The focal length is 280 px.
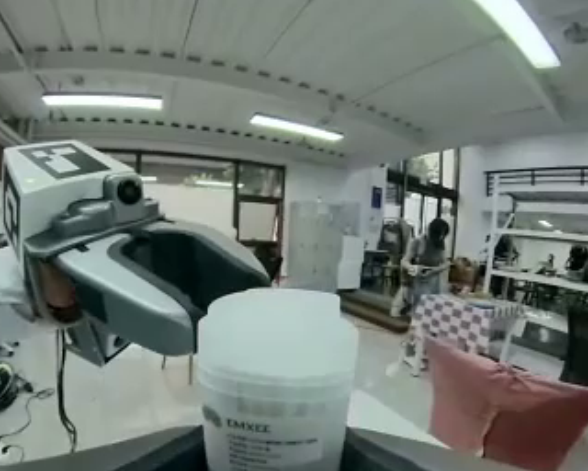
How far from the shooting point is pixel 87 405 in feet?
4.797

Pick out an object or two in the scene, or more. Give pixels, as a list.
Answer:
- white translucent cotton swab container (274, 444)

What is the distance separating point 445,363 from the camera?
0.809 meters

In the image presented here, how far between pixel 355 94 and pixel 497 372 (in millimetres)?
3310

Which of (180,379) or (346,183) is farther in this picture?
(346,183)

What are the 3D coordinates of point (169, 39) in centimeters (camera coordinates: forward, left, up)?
(222.1, 107.1, 182.2)

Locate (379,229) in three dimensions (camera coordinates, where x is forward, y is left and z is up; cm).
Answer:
(612.4, -188.4, 16.9)

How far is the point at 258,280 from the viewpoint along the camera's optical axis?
17.4 centimetres

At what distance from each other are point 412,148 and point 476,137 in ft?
3.403

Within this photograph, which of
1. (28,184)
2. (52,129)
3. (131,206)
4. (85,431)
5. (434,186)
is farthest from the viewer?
(434,186)

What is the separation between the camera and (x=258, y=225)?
5.331 meters

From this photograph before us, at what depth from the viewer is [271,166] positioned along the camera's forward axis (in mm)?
5408

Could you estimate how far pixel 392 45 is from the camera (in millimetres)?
2260

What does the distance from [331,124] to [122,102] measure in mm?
2813

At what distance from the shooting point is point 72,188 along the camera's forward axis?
0.152 meters

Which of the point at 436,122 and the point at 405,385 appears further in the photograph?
the point at 436,122

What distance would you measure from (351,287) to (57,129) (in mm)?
5944

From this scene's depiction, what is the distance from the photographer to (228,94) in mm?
3376
